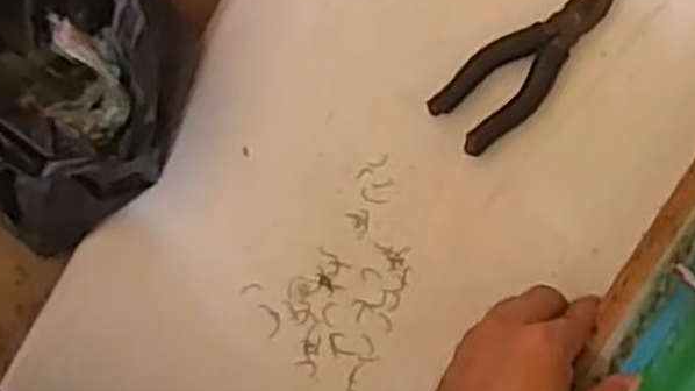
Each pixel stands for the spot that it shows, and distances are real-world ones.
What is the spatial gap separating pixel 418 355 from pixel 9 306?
0.286m

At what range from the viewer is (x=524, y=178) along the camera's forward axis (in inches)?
23.12

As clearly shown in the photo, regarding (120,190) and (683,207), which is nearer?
(683,207)

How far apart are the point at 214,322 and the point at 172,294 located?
0.106ft

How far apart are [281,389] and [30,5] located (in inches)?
11.83

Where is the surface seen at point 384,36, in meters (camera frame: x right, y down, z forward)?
(0.025, -0.105, 0.610)

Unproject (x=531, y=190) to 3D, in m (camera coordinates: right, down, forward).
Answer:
(0.119, -0.003, 0.586)

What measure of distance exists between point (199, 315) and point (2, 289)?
0.156 m

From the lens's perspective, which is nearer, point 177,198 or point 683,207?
point 683,207

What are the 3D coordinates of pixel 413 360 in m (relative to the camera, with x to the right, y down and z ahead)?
(0.042, 0.104, 0.581)

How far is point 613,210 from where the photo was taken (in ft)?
1.902

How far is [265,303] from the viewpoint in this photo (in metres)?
0.593

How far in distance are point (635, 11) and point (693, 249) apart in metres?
0.164

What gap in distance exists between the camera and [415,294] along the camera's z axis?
0.586 metres

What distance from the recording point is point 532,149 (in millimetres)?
589

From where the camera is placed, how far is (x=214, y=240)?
1.982ft

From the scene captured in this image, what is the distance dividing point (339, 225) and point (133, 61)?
16.1cm

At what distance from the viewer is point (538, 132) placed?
59.0 centimetres

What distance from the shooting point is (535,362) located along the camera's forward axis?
48.5 cm

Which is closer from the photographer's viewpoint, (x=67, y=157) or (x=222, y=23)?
(x=67, y=157)

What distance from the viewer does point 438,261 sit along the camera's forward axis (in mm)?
588
